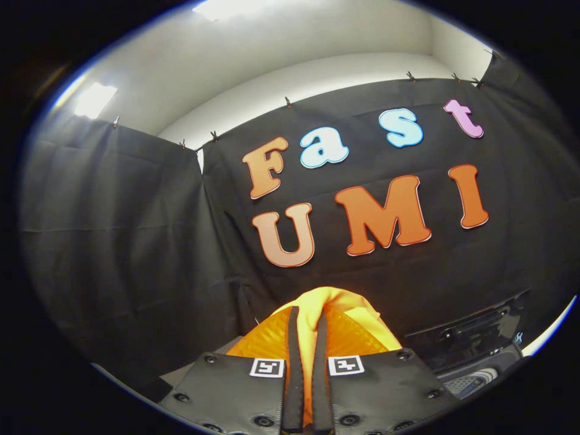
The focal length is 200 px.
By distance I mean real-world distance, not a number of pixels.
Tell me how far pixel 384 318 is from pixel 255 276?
72.3 cm

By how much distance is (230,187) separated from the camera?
3.628ft

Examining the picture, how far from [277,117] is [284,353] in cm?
122.2

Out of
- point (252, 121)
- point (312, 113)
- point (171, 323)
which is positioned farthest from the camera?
point (252, 121)

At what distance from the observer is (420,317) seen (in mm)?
638

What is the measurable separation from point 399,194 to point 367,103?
0.596 m

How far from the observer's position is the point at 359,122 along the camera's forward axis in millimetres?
819

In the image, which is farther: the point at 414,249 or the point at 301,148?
the point at 301,148

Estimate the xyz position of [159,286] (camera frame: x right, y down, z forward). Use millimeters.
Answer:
(-568, 330, 636)

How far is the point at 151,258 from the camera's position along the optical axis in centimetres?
64.6

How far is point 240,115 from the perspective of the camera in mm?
1614

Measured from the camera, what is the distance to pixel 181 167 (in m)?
0.963

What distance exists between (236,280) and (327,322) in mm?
1021

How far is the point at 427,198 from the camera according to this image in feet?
2.225

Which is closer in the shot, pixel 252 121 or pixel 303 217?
pixel 303 217

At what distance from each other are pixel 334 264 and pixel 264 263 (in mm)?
372

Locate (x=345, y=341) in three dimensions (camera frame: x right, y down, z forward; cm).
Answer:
(2.9, 7.9, 8.3)

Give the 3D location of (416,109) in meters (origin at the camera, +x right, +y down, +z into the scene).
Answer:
(0.634, -0.651, 0.686)

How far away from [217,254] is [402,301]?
966 millimetres

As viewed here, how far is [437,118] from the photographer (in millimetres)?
637

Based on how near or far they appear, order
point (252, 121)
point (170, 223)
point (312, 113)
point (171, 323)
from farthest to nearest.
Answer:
point (252, 121) → point (312, 113) → point (170, 223) → point (171, 323)

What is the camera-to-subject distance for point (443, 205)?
2.115 ft

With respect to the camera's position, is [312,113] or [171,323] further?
[312,113]
